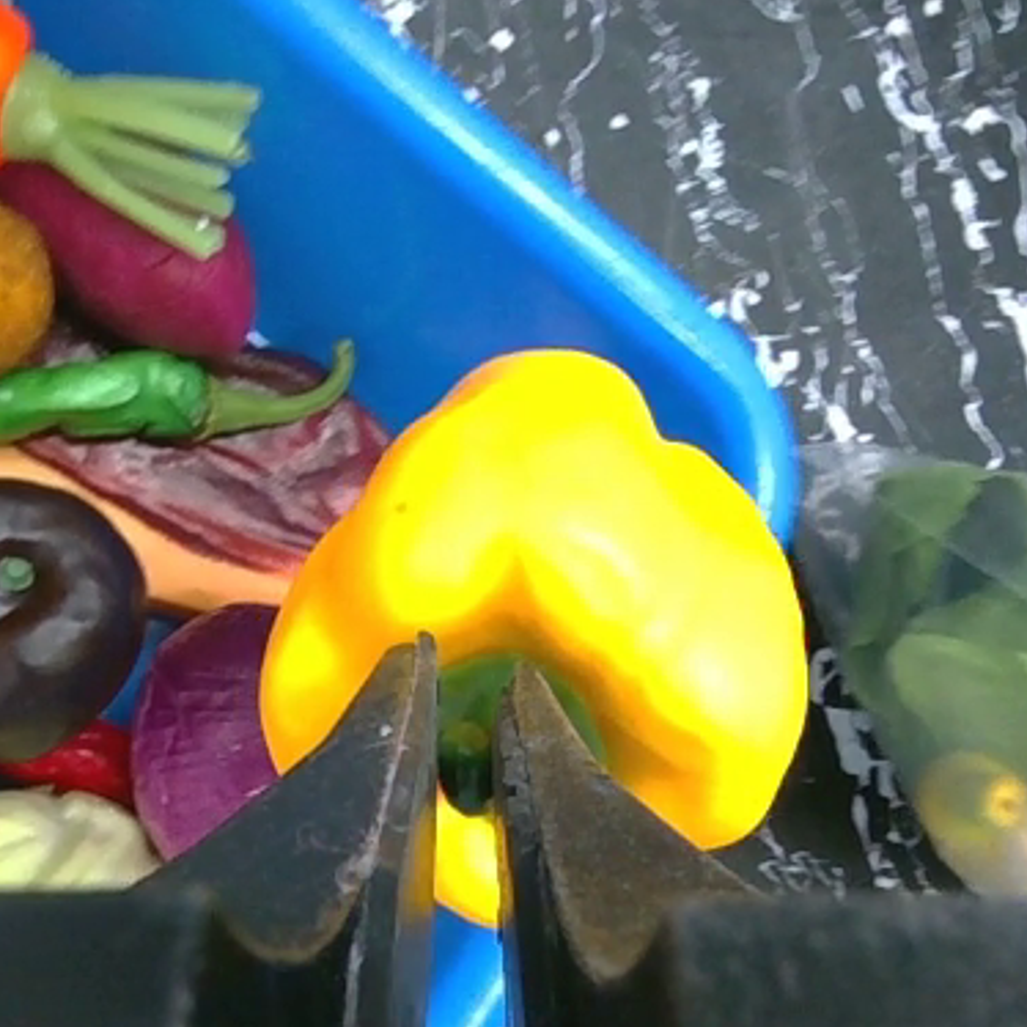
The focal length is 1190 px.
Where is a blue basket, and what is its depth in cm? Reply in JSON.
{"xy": [437, 182], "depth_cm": 25.3}
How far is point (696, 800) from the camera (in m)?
0.15
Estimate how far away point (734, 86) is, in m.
0.43
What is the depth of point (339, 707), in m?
0.15
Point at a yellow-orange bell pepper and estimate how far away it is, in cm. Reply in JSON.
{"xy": [575, 553], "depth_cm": 14.0}
